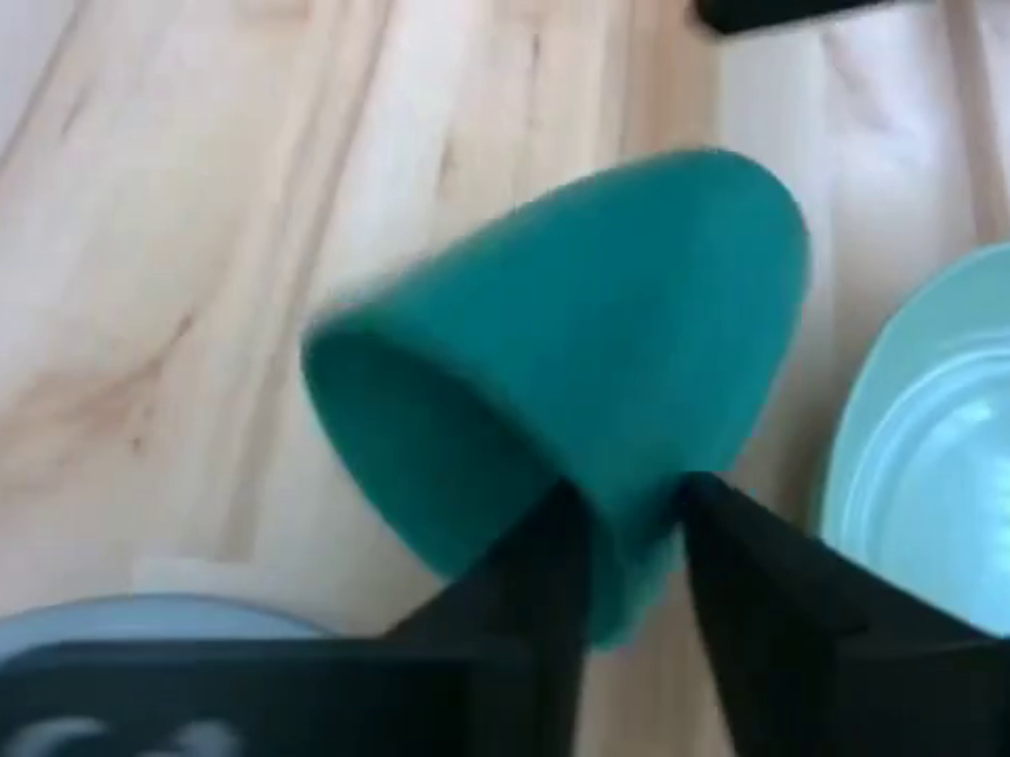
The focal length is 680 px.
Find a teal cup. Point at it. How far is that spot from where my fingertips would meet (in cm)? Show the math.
Where the fingertips would meet: pixel (635, 505), depth ≈ 11.0 cm
Teal cup: pixel (562, 356), depth ≈ 9.6 cm
Forward = object depth - fingertip depth = 9.6 - 11.0 = -1.4 cm
Right of the fingertips ≈ -1.1 cm
Down from the fingertips ≈ -2.3 cm
Distance = √(forward² + right² + down²) = √((-1.4)² + (-1.1)² + (-2.3)²) = 2.9 cm
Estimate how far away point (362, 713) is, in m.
0.036
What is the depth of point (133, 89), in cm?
17.0
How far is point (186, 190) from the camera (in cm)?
16.7
